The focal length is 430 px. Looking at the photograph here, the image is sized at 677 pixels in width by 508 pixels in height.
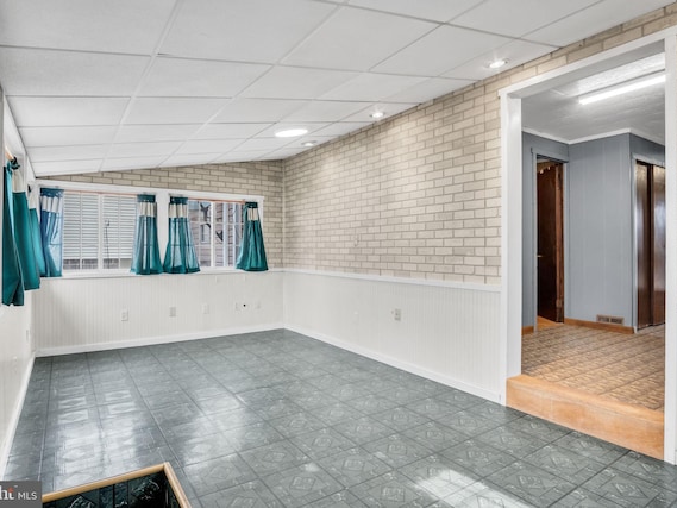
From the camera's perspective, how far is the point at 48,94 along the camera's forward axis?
2.66 m

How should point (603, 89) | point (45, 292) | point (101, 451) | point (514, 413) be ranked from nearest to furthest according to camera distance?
point (101, 451) → point (514, 413) → point (603, 89) → point (45, 292)

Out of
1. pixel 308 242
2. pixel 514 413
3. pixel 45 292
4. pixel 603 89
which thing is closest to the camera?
pixel 514 413

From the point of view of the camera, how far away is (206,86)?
298 cm

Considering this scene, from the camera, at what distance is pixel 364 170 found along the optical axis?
531 cm

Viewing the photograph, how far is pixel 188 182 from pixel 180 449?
14.0 feet

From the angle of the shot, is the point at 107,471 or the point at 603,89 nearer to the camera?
the point at 107,471

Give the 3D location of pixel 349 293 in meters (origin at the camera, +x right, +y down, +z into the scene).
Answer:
(0.14, 0.51, 5.62)

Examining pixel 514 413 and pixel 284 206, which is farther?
pixel 284 206

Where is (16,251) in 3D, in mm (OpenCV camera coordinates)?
(-2093, -15, 2820)

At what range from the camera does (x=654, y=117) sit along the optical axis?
16.5 ft

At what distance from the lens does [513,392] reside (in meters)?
3.53

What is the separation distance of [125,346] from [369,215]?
145 inches

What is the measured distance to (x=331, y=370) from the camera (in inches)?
183

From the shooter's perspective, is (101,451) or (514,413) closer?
(101,451)

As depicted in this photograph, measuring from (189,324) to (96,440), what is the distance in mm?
3296

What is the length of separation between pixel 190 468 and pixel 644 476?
2668 mm

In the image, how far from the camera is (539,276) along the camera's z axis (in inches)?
265

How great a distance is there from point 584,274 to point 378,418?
14.1 feet

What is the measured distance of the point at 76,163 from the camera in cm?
475

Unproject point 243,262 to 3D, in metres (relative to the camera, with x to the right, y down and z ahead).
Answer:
(-1.48, 0.13, 6.74)

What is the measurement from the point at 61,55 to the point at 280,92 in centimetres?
156

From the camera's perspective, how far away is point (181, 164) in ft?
19.9
